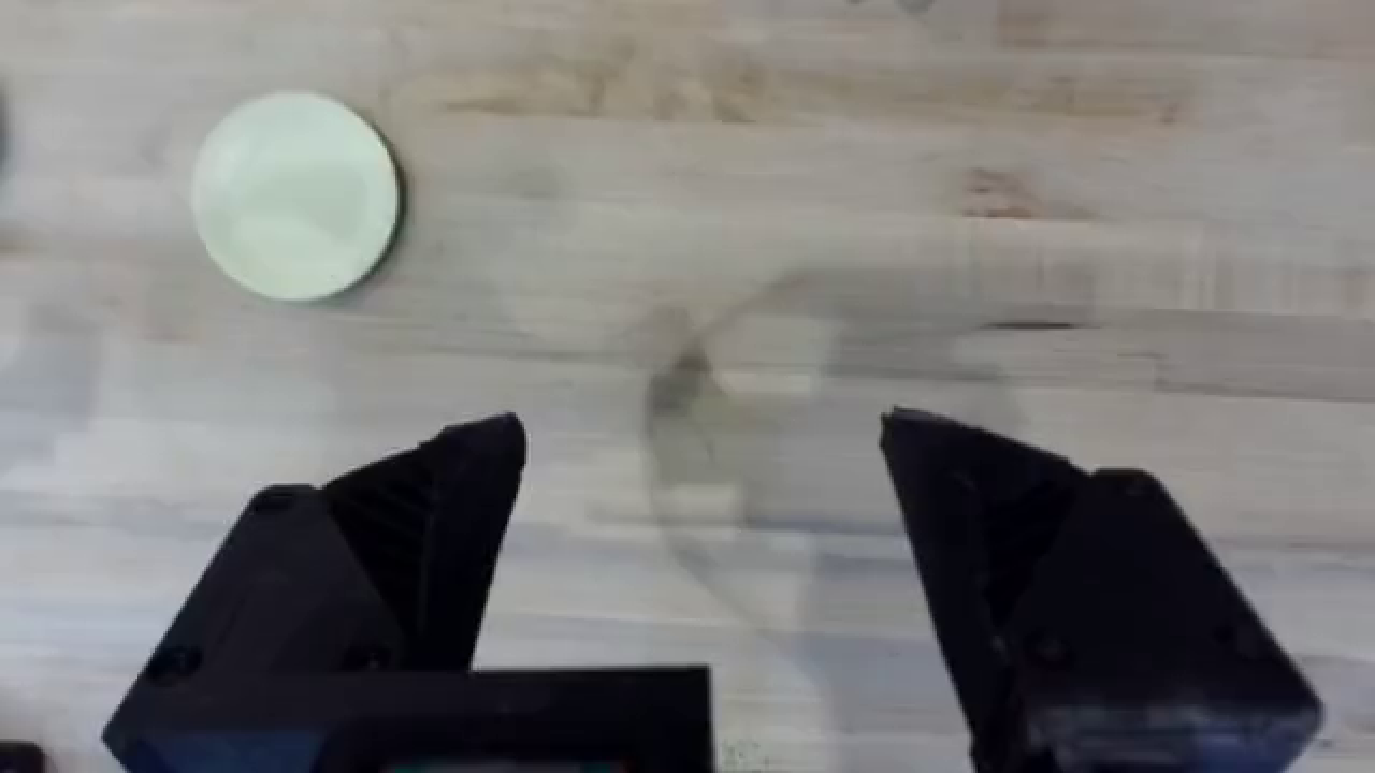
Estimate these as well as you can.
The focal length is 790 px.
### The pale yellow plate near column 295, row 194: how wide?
About 123 millimeters.

